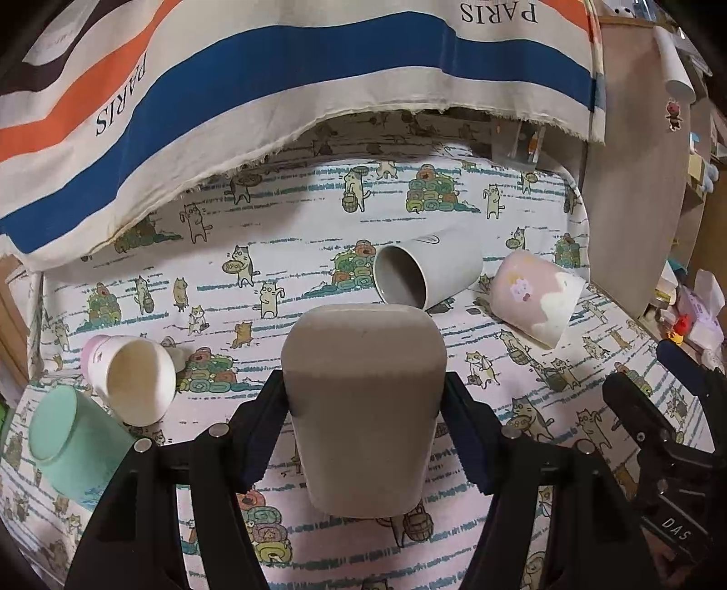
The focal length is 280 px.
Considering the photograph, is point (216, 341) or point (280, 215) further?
point (280, 215)

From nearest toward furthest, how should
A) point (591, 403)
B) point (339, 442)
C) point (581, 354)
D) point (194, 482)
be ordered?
1. point (194, 482)
2. point (339, 442)
3. point (591, 403)
4. point (581, 354)

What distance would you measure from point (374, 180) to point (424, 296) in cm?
14.8

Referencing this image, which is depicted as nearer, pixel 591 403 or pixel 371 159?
pixel 591 403

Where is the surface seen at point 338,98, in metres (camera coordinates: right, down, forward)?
(-0.023, -0.205, 0.223)

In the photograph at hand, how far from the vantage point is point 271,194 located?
287mm

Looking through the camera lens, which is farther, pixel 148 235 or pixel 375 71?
pixel 148 235

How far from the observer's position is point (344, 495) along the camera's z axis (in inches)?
4.23

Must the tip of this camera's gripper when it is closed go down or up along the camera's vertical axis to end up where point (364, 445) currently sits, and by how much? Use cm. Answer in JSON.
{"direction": "down", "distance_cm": 2.0}

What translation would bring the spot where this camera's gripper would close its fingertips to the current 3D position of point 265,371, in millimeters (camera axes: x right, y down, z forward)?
(-89, 29, 113)

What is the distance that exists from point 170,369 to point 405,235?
0.31 meters

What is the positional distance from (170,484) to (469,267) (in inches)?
12.35

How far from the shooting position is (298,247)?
0.33 m

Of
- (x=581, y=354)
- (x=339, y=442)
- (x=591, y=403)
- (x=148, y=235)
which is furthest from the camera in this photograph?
(x=148, y=235)

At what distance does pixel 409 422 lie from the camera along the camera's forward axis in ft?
0.31

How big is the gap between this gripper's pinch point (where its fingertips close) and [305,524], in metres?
0.11

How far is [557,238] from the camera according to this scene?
39.8 cm

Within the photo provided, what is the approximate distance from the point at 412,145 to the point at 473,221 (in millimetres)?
147

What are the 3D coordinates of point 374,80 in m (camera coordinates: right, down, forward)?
(0.012, -0.216, 0.207)

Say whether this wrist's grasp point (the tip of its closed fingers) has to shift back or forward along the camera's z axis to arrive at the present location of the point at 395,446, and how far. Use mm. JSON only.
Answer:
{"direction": "back", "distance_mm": 32}

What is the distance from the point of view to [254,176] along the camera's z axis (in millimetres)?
277

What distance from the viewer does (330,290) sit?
0.34 meters

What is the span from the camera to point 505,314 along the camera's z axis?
268mm

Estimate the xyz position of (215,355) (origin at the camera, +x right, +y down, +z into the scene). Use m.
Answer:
(-0.153, 0.054, 0.260)

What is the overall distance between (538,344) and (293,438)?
263 mm

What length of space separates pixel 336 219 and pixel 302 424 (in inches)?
10.47

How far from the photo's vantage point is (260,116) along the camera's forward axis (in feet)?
0.55
